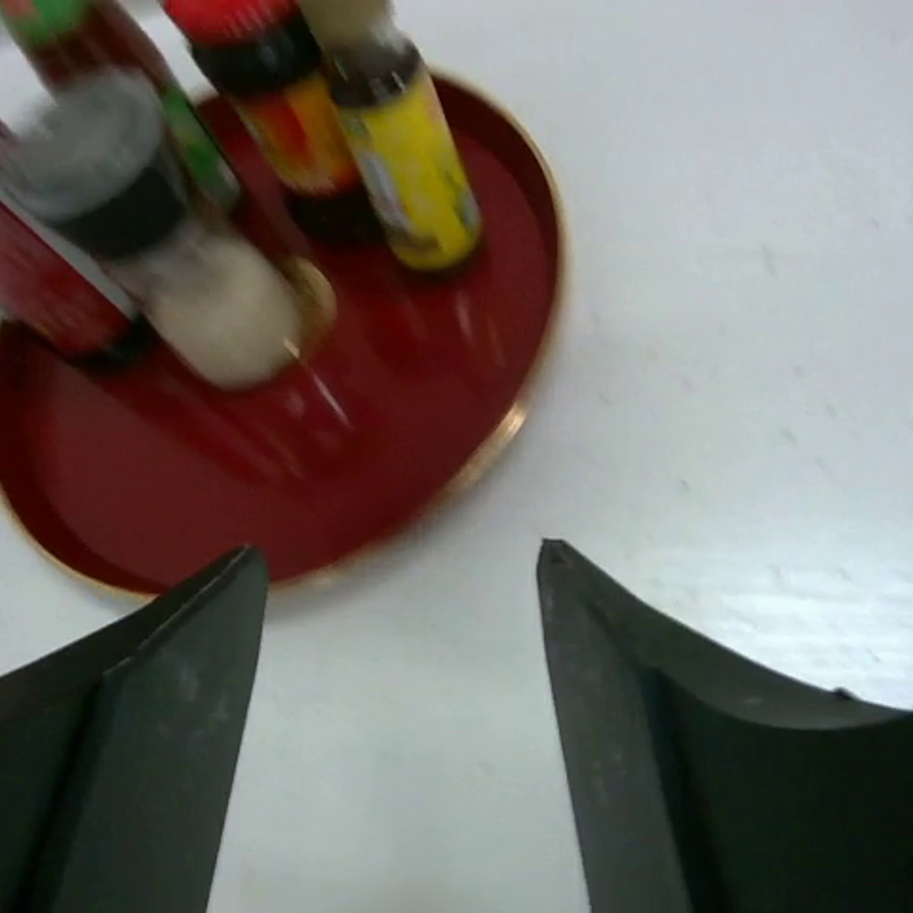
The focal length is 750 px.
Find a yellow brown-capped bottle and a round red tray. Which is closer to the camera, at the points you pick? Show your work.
Yellow brown-capped bottle: at (381, 90), depth ≈ 26.2 cm
Round red tray: at (137, 474), depth ≈ 35.7 cm
Depths: 26.2 < 35.7
Closer to the camera: yellow brown-capped bottle
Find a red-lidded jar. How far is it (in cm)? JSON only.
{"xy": [255, 48], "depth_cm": 27.1}
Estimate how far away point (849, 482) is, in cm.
27.7
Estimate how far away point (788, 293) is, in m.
0.312
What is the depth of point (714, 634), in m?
0.269
